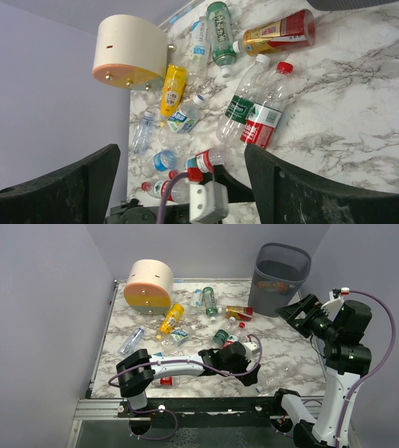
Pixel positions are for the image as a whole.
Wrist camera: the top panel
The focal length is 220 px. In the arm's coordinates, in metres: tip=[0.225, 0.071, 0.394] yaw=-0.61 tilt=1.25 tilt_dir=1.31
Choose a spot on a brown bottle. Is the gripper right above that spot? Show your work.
Brown bottle: pixel (281, 32)
Going straight down, the gripper lands at: (330, 159)
Offset right in the picture ≈ -0.035 m
Offset up in the picture ≈ 0.258 m
Picture right, in the arm's axes = (cos(yaw), sin(yaw)) = (cos(-0.61), sin(-0.61)) = (0.820, -0.573)
Picture up, in the arm's axes = (-sin(yaw), cos(yaw)) = (0.573, 0.820)
Move = offset right × picture right + offset up × picture up = -0.035 × (0.820, -0.573) + 0.258 × (0.573, 0.820) = (0.119, 0.232) m
Goal = tip + move = (0.225, 0.071) + (0.119, 0.232) = (0.344, 0.303) m
Length of the move = √(0.119² + 0.232²) = 0.261 m
Lined up (within 0.02 m)? 0.261 ≥ 0.02, so no
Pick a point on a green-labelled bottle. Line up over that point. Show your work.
Green-labelled bottle: pixel (241, 106)
Going straight down, the gripper lands at: (330, 159)
Offset right in the picture ≈ -0.150 m
Offset up in the picture ≈ 0.125 m
Picture right, in the arm's axes = (cos(yaw), sin(yaw)) = (cos(-0.61), sin(-0.61)) = (0.820, -0.573)
Picture up, in the arm's axes = (-sin(yaw), cos(yaw)) = (0.573, 0.820)
Move = offset right × picture right + offset up × picture up = -0.150 × (0.820, -0.573) + 0.125 × (0.573, 0.820) = (-0.051, 0.188) m
Goal = tip + move = (0.225, 0.071) + (-0.051, 0.188) = (0.174, 0.259) m
Length of the move = √((-0.051)² + 0.188²) = 0.195 m
Lined up before the move (within 0.02 m)? 0.195 ≥ 0.02, so no
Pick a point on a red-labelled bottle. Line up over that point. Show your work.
Red-labelled bottle: pixel (263, 124)
Going straight down, the gripper lands at: (330, 159)
Offset right in the picture ≈ -0.101 m
Offset up in the picture ≈ 0.076 m
Picture right, in the arm's axes = (cos(yaw), sin(yaw)) = (cos(-0.61), sin(-0.61)) = (0.820, -0.573)
Picture up, in the arm's axes = (-sin(yaw), cos(yaw)) = (0.573, 0.820)
Move = offset right × picture right + offset up × picture up = -0.101 × (0.820, -0.573) + 0.076 × (0.573, 0.820) = (-0.039, 0.120) m
Goal = tip + move = (0.225, 0.071) + (-0.039, 0.120) = (0.186, 0.191) m
Length of the move = √((-0.039)² + 0.120²) = 0.126 m
Lined up before the move (within 0.02 m)? 0.126 ≥ 0.02, so no
